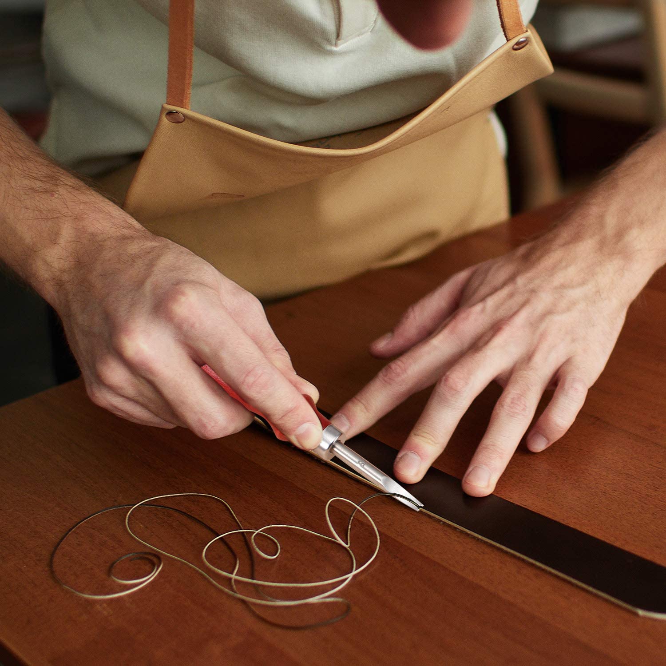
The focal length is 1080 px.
> Straight-line distance, the curled leather cord at (251, 554) to the leather edge beveler tool at (331, 447)?
Just about 8.1 cm.
> In the real world, how wide is the leather edge beveler tool?
The leather edge beveler tool: about 1.9 cm.
